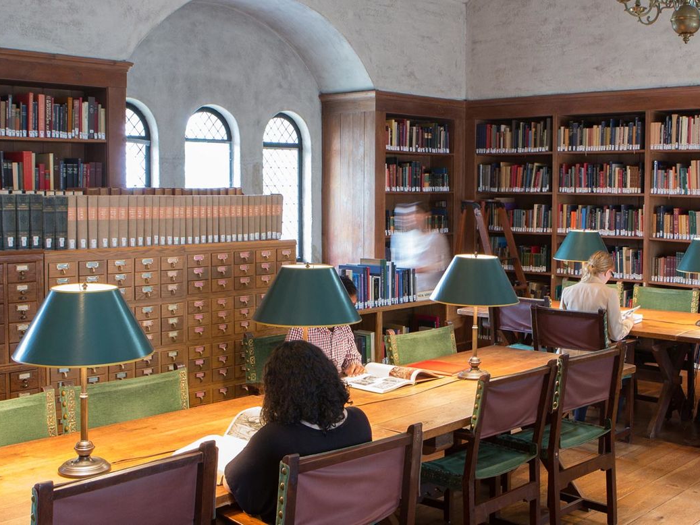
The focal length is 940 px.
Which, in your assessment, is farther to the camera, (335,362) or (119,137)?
(119,137)

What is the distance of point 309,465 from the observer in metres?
2.58

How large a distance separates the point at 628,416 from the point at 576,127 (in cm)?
346

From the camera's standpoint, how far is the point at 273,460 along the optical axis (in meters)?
2.82

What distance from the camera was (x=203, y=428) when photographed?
3.58 meters

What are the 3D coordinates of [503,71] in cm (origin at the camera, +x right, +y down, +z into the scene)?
(151, -188, 915)

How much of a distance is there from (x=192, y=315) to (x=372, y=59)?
3715 millimetres

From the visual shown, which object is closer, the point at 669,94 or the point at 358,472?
the point at 358,472

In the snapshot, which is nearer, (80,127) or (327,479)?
(327,479)

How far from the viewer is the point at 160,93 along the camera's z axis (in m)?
7.73

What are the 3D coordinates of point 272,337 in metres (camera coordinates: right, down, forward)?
(-0.45, 0.44, 5.52)

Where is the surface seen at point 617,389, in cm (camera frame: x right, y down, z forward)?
(123, 58, 422)

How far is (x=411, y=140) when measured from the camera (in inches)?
360

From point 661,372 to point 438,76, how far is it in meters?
4.17

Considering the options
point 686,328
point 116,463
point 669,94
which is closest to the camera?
point 116,463

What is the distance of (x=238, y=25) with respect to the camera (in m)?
8.29

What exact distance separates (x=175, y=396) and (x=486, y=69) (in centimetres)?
623

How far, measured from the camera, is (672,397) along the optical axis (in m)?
6.30

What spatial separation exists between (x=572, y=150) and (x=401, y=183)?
5.47 ft

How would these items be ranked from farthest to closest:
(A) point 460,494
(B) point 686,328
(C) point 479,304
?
(B) point 686,328 > (A) point 460,494 > (C) point 479,304

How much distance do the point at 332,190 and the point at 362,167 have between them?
1.58 ft

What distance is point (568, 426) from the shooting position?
14.4ft

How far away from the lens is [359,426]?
9.99 feet
